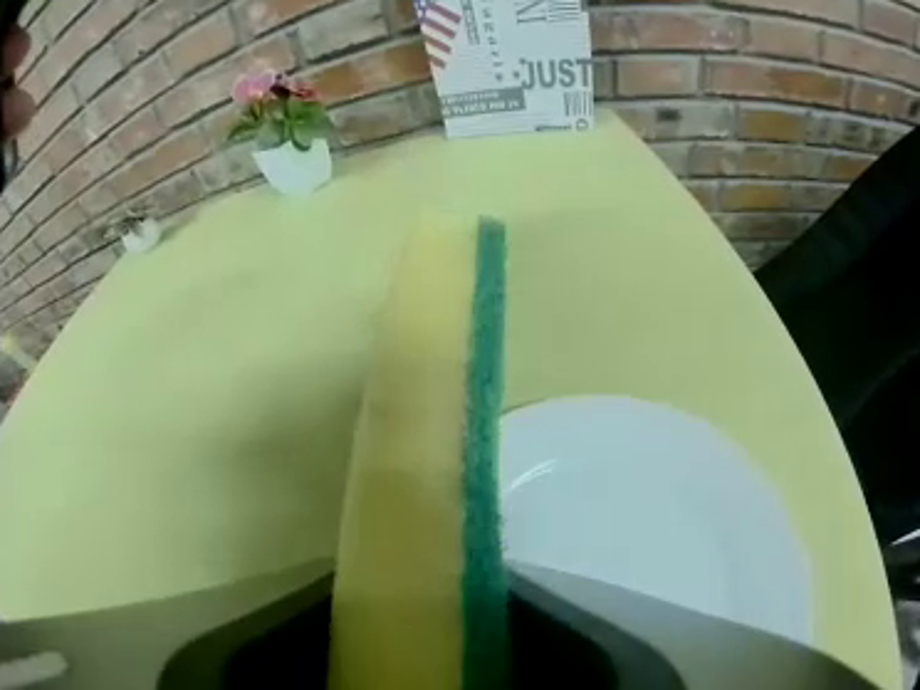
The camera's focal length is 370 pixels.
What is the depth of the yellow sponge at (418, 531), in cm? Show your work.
True size ≈ 4.1 cm
Endpoints: (341, 523), (498, 540)
Apparent size = √((498 - 341)² + (540 - 523)²) = 158 px
Distance from the camera = focal length × true size / apparent size = 370 × 4.1 / 158 = 9.6 cm
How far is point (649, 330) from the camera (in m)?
0.180
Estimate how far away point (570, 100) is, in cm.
32.8
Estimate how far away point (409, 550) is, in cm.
8.8
